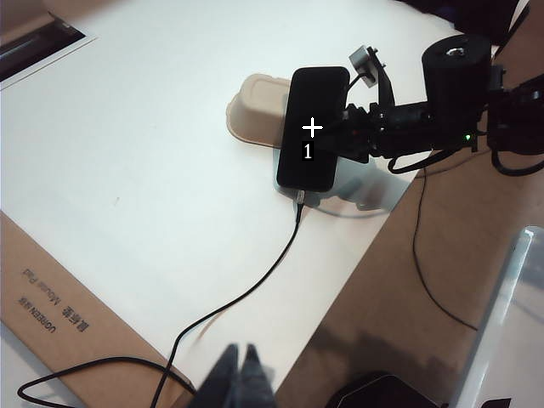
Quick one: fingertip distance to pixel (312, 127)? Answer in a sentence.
The gap from the gripper tips to pixel (312, 127) is around 44.9 centimeters.
